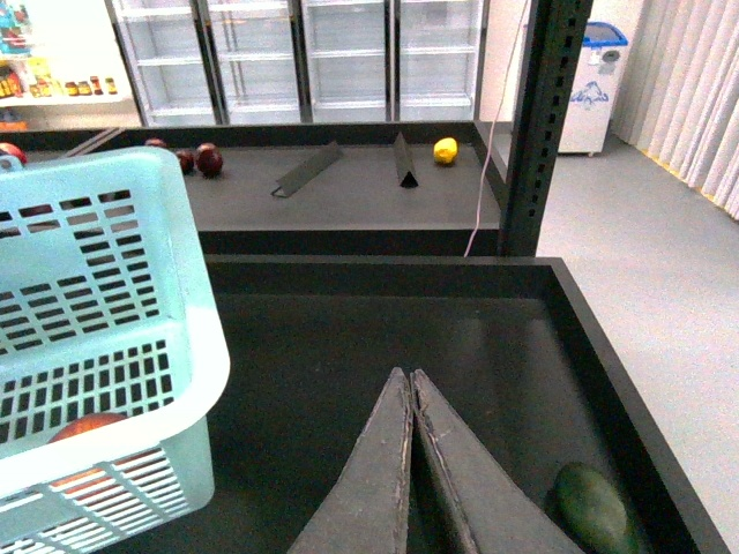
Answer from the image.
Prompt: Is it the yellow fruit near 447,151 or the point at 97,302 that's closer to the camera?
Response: The point at 97,302

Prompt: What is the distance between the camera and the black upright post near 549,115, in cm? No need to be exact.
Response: Roughly 66 cm

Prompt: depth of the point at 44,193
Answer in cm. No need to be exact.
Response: Roughly 38 cm

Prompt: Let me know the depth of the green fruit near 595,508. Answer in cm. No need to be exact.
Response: Roughly 44 cm

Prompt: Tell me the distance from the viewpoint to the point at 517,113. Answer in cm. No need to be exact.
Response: Roughly 70 cm

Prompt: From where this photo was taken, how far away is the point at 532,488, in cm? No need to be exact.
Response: Roughly 50 cm

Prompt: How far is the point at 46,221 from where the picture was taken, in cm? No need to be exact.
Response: Roughly 40 cm

